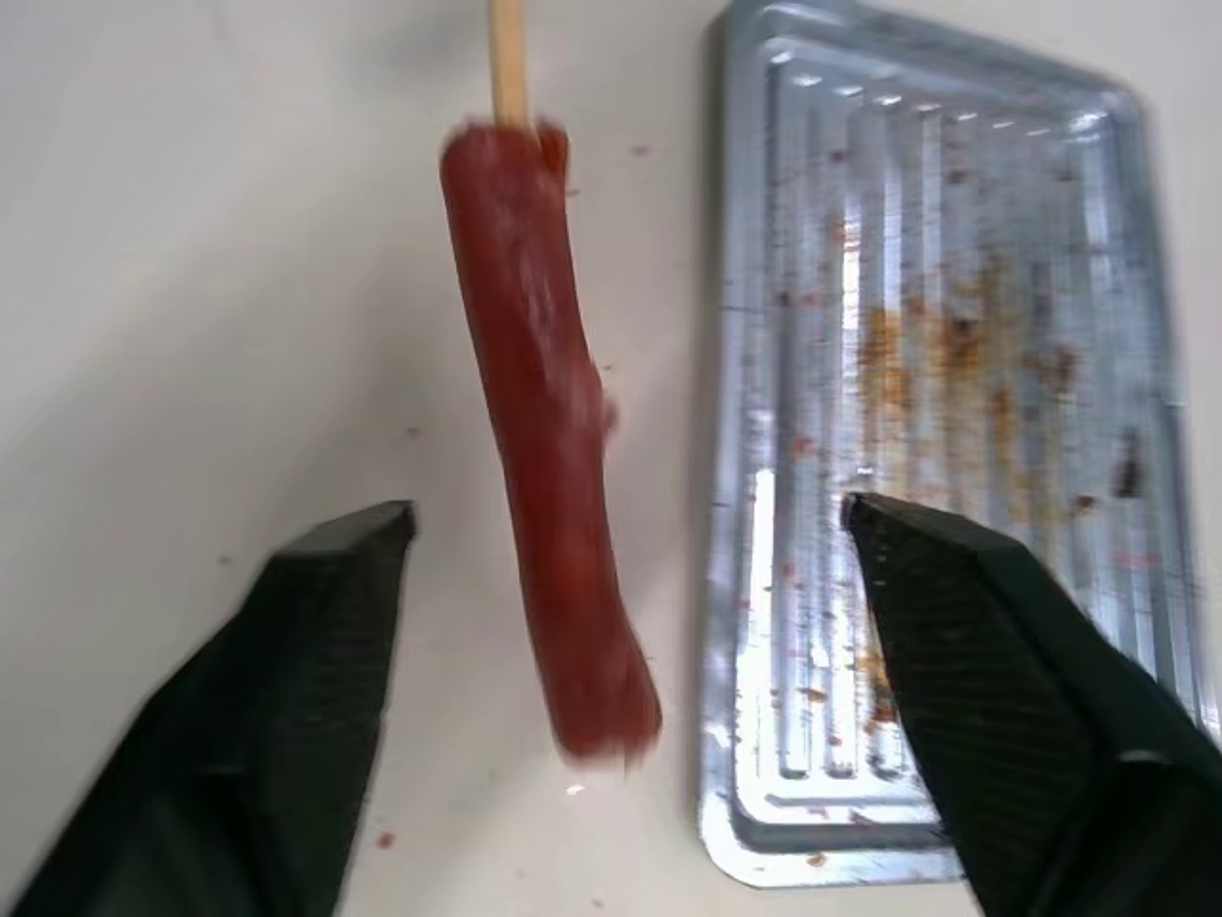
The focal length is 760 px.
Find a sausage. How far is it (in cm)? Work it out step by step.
Location: (499, 268)
Opposite edges: (499, 450), (606, 433)
Span in pixels = sqrt((606 - 499)^2 + (450 - 433)^2) = 108 px
Real span ≈ 1.5 cm
Depth = focal length * real span / span in pixels = 760 * 1.5 / 108 = 10.6 cm
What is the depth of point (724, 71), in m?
0.20
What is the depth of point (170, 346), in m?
0.17
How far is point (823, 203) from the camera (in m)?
0.20
